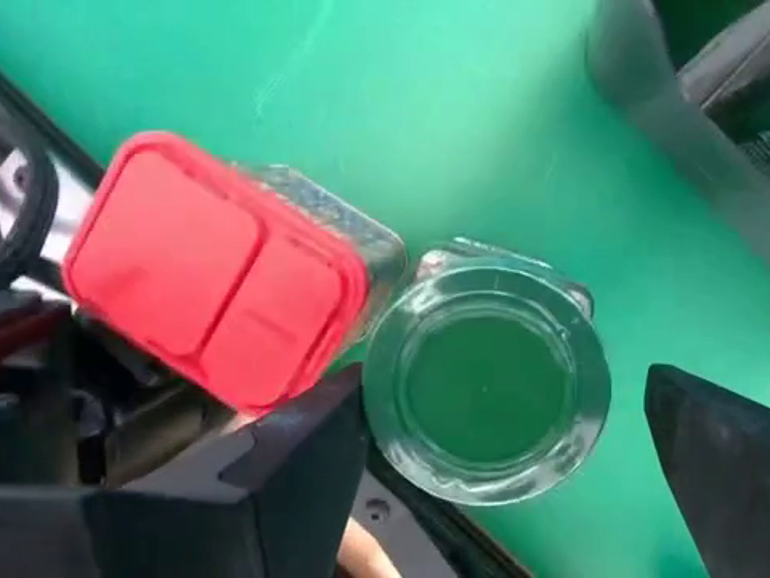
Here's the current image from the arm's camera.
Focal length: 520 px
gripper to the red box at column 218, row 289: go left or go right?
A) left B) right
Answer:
A
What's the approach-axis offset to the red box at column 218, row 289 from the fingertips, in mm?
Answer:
15 millimetres
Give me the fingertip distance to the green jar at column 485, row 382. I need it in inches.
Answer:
0.4 inches
